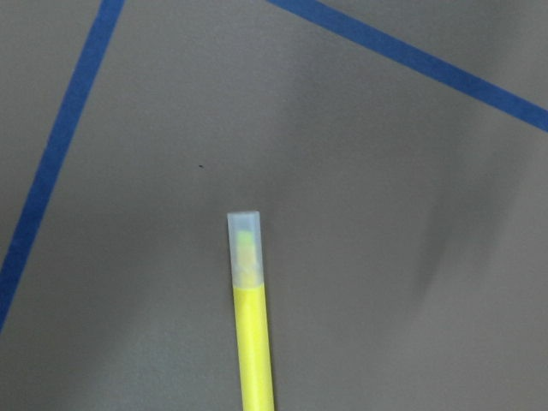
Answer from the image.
Which is the far one, the point at (x=21, y=63) or the point at (x=521, y=323)?
=> It's the point at (x=521, y=323).
Distance of the point at (x=217, y=151) from the lens?
=> It's 194 millimeters away.
Does the point at (x=531, y=90) fall at a range of less than 94 millimeters from the camera? True or false?
=> false
Please estimate how far the point at (x=531, y=90) lies from the point at (x=332, y=238).
=> Estimated: 128 millimeters.
Give me the depth of the point at (x=332, y=238).
=> Somewhere near 203 millimeters.
depth of the point at (x=435, y=68)
=> It's about 198 millimeters away.
How far does the point at (x=148, y=110) lie from the point of view of this shot?
=> 190 millimeters, roughly.
How far off is the point at (x=435, y=68) from the point at (x=521, y=323)?
=> Best guess: 145 millimeters.
